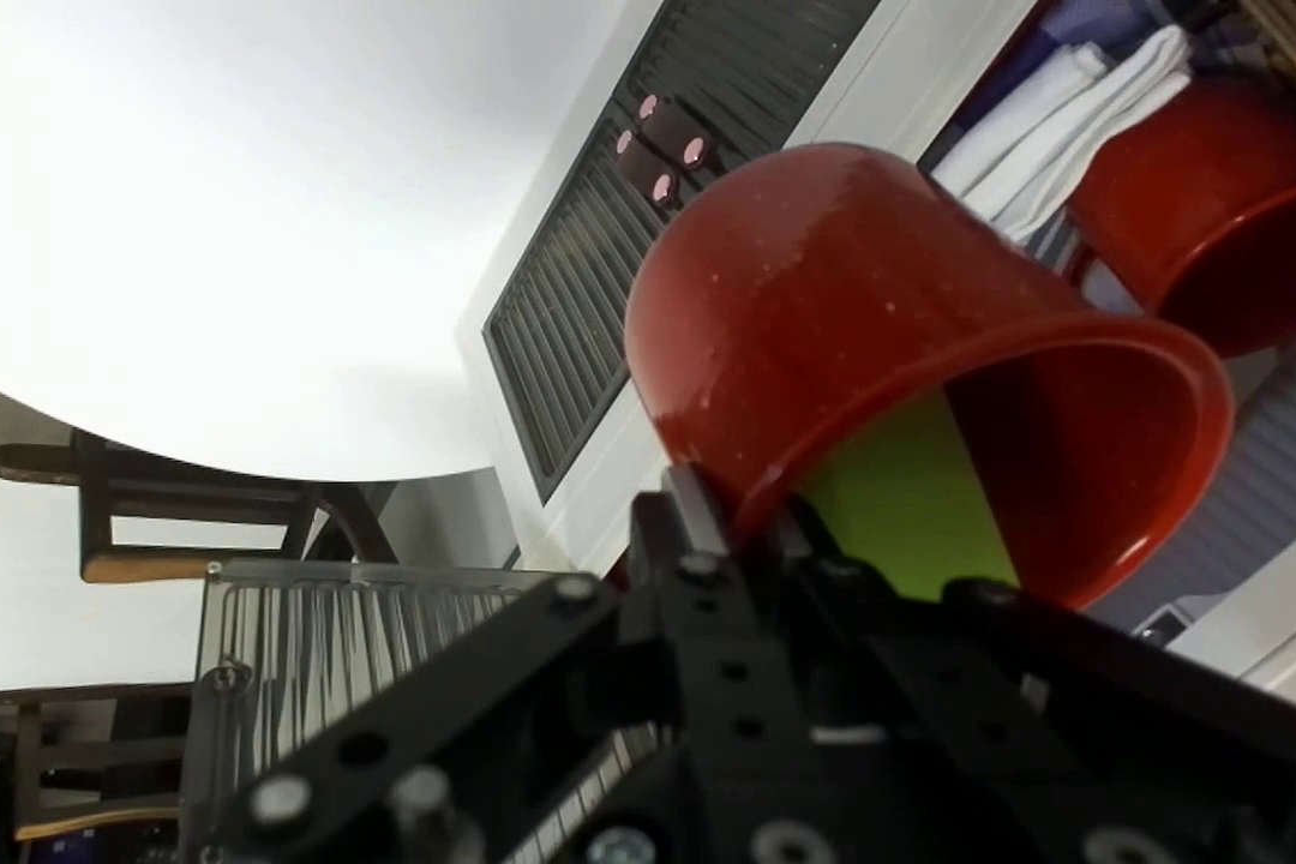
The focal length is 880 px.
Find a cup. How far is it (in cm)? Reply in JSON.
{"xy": [838, 288], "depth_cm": 14.9}
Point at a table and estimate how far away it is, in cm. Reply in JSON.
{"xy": [177, 227], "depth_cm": 65.5}
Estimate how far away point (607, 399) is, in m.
0.531
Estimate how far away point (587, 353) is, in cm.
56.9
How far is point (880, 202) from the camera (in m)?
0.166
